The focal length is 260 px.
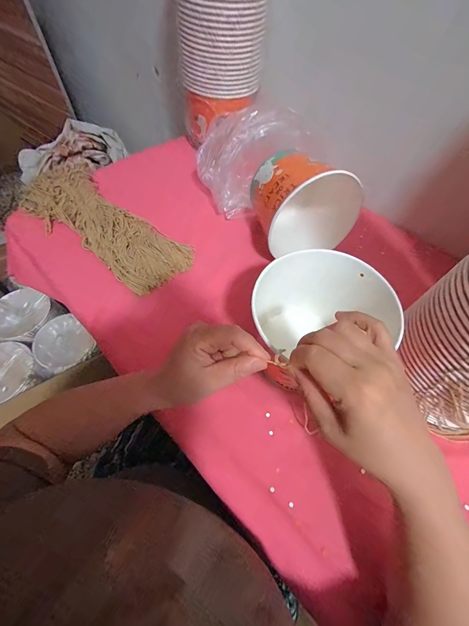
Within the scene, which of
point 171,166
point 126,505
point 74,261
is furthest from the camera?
point 171,166

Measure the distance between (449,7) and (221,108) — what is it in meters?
0.377

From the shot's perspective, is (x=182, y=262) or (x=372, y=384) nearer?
(x=372, y=384)

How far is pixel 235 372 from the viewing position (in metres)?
0.233

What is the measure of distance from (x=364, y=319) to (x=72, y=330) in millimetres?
772

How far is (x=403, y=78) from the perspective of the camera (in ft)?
1.342

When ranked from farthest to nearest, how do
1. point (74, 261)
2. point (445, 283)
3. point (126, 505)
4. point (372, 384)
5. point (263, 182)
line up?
point (74, 261)
point (263, 182)
point (445, 283)
point (126, 505)
point (372, 384)

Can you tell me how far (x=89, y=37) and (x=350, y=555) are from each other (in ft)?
5.469

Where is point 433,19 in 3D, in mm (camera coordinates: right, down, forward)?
(282, -416, 369)

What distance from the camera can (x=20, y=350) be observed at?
687mm

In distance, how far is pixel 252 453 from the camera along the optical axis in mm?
334

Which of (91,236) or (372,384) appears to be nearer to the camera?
(372,384)

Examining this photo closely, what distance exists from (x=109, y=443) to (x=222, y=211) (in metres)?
0.442

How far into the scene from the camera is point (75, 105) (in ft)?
3.826

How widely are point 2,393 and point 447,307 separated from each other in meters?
0.896

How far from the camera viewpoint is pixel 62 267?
0.570 m

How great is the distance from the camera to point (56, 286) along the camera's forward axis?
58.5 cm

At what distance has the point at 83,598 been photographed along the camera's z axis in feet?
0.743

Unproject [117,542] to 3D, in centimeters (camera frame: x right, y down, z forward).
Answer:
(-11.4, 22.4, 25.5)

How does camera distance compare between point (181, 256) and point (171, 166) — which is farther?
point (171, 166)

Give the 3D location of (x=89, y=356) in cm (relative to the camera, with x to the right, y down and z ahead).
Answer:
(-39.1, 11.6, 70.3)

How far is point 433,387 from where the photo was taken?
0.306m

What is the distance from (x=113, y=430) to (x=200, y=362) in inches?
5.96
